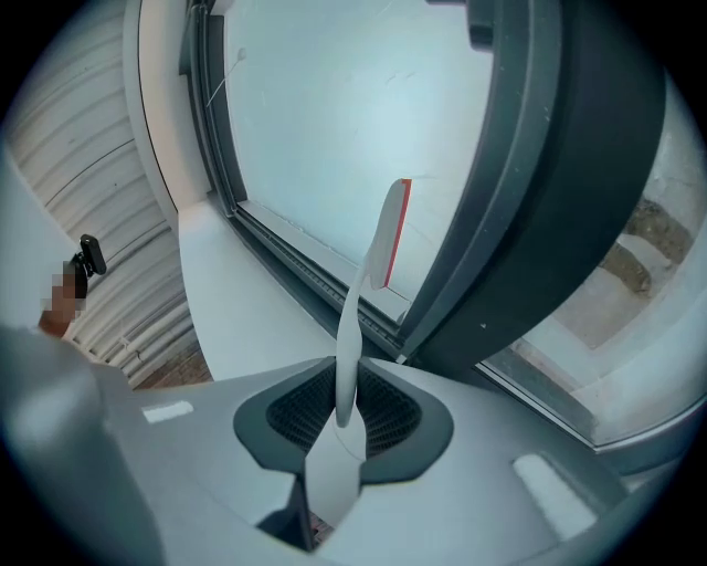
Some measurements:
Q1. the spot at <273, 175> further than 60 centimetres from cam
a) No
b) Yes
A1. a)

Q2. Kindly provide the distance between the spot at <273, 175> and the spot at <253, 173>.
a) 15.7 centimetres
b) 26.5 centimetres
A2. a)

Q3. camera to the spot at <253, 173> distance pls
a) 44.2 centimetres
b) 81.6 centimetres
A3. a)

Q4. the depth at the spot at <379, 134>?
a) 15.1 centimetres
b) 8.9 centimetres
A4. a)

